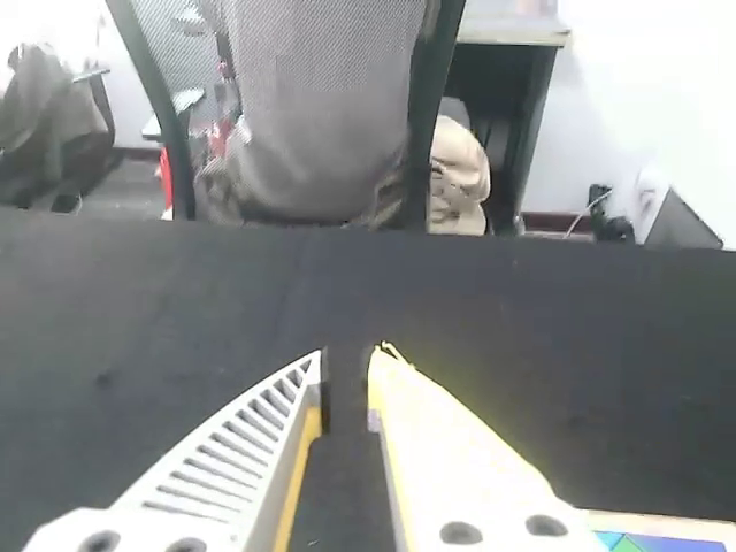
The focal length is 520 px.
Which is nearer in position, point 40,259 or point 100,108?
point 40,259

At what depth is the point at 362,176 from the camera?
2.556 feet

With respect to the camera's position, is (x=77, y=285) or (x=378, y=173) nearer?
(x=77, y=285)

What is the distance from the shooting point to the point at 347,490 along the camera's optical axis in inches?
11.35

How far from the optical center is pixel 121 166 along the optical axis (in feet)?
5.380

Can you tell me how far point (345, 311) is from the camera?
0.415 metres

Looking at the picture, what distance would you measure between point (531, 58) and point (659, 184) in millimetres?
444

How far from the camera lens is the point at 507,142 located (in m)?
1.475

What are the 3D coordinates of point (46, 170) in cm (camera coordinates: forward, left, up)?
(129.4, 76.1, 24.3)

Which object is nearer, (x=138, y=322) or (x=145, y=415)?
(x=145, y=415)

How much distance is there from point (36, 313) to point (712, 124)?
1.178 m

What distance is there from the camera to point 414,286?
441 mm

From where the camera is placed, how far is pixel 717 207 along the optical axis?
1003mm

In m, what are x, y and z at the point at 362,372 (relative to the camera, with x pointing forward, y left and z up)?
(0.361, -0.005, -0.071)

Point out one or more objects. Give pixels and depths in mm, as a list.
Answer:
- chair (323,105): 695 mm

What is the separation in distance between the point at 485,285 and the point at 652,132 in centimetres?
100.7

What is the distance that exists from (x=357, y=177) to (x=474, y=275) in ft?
1.210

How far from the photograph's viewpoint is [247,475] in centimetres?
8.4
